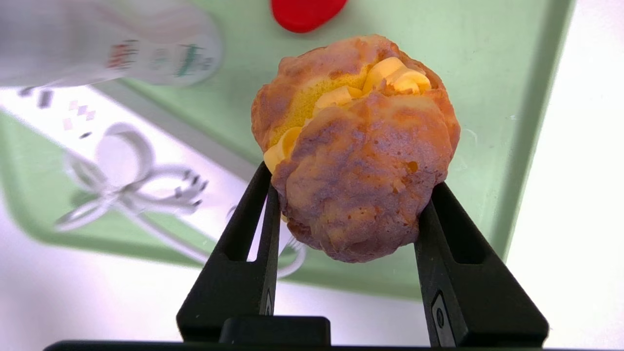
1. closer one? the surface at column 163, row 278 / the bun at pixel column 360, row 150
bun at pixel column 360, row 150
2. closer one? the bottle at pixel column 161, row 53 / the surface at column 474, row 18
bottle at pixel column 161, row 53
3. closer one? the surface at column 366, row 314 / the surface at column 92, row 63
surface at column 92, row 63
